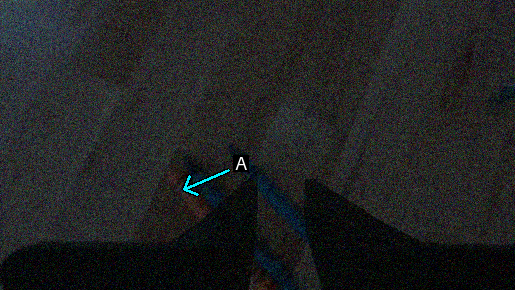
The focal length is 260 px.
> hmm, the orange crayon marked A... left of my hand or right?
left
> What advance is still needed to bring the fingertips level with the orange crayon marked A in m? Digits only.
0.03
